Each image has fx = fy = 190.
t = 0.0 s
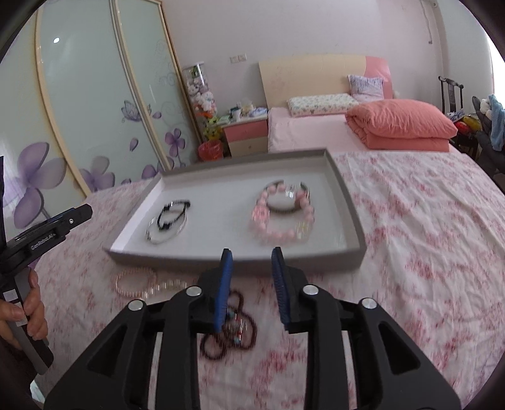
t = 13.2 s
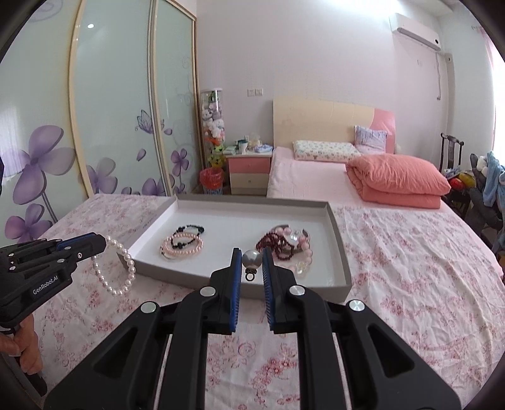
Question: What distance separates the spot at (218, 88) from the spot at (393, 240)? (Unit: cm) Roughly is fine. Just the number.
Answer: 214

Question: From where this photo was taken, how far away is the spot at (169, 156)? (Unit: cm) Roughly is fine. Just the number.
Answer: 162

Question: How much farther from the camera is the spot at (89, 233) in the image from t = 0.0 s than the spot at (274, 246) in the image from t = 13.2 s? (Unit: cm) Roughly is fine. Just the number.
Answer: 4

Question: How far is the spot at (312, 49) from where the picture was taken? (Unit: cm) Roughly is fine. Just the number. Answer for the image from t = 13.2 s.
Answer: 158

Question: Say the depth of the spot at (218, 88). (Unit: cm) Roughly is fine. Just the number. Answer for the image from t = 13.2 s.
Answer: 183

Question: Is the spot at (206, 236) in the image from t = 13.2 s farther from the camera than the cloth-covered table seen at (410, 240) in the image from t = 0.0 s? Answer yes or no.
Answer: yes

